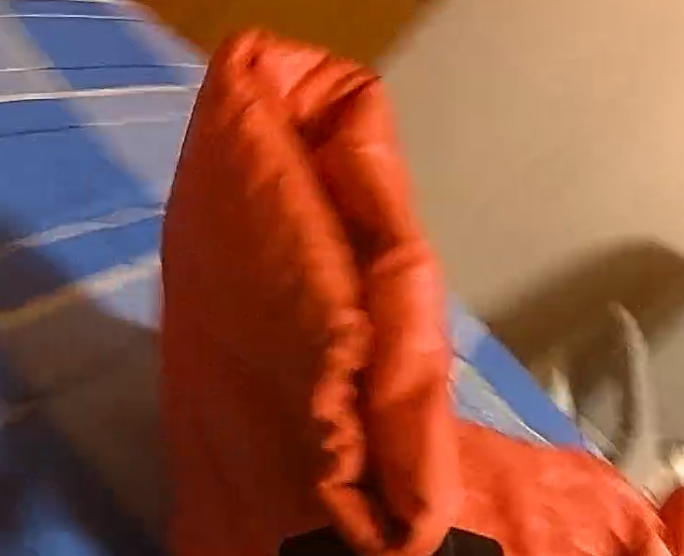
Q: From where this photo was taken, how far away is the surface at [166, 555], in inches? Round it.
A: 8
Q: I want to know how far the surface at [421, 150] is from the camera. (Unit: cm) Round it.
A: 159
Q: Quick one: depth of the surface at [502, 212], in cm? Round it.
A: 152
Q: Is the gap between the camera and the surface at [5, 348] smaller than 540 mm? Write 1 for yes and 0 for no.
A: 1
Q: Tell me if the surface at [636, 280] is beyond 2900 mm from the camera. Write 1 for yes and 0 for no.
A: 0
